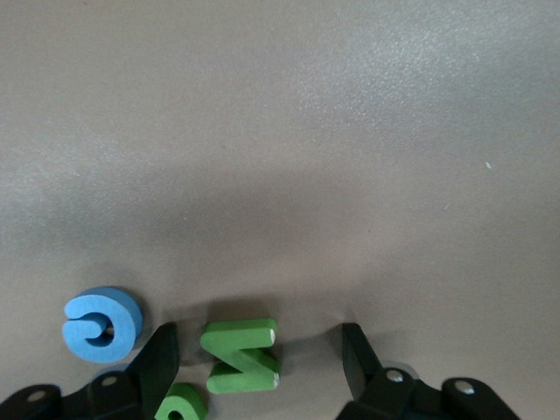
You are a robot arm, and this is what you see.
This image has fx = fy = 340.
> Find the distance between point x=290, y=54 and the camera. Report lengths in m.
0.127 m.
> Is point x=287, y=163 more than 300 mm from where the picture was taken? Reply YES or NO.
NO.
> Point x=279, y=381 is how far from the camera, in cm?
15.3 cm.
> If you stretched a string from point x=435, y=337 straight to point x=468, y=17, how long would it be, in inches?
5.1 in.
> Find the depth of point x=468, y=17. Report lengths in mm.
124 mm.
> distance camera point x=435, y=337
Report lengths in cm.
14.7 cm.
